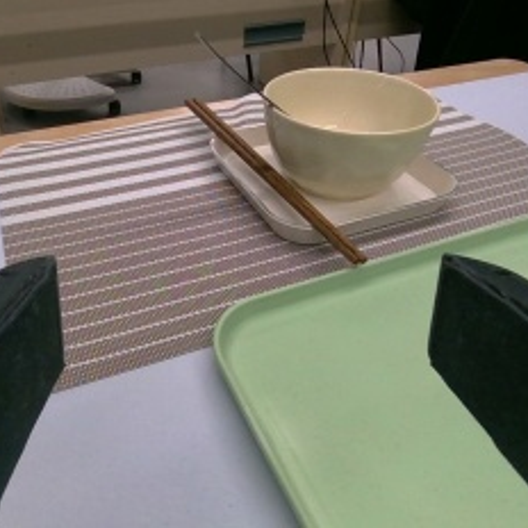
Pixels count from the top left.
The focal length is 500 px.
Query: Before the grasp: does the bowl fit within a 200mm grip aperture?
1. No
2. Yes
Result: 2
Query: what is distance between the bowl at (335, 130) and the pale green tray at (385, 458)
1. 188mm
2. 90mm
3. 43mm
4. 21mm
Result: 1
Query: Is the striped placemat farther from the camera than the bowl, or is it the other way around?
1. the bowl
2. the striped placemat
Result: 2
Query: Which one's nearer, the small plate or the pale green tray?
1. the pale green tray
2. the small plate
Result: 1
